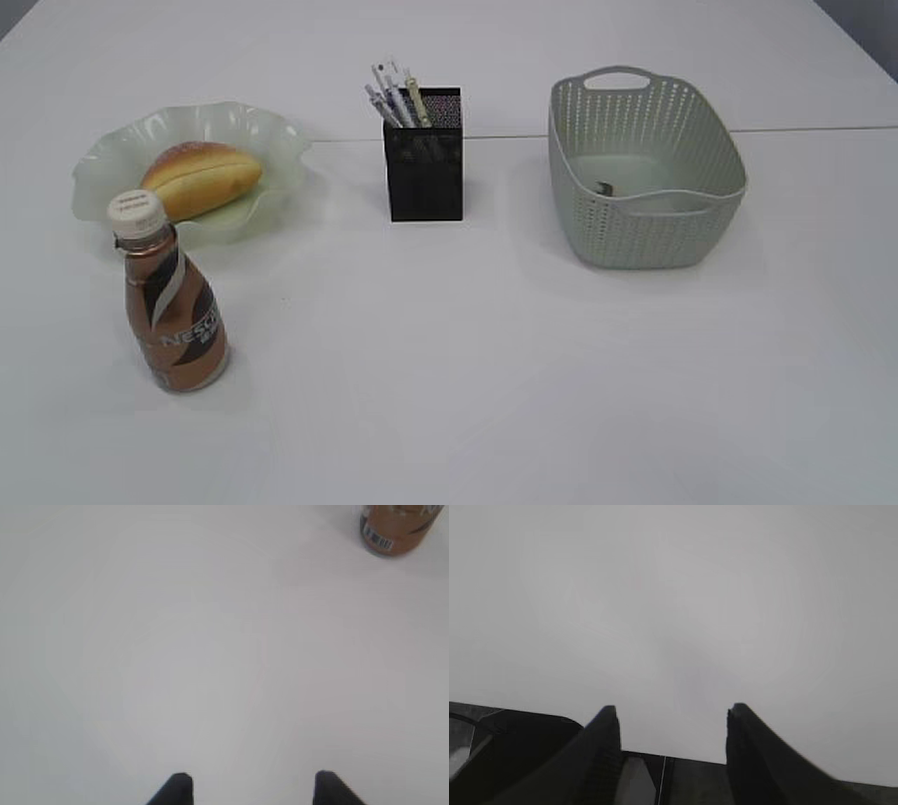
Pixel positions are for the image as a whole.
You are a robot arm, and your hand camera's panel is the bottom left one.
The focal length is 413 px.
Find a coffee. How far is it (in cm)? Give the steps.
Pixel: (393, 529)
Endpoints: (360, 531), (428, 531)
Span in the image = 428 - 360 = 68 px
Real span: about 5.7 cm
Distance = focal length * real span / span in the image = 413 * 5.7 / 68 = 34.6 cm
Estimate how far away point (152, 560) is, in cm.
36.9
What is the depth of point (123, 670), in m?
0.34
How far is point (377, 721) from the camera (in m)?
0.32
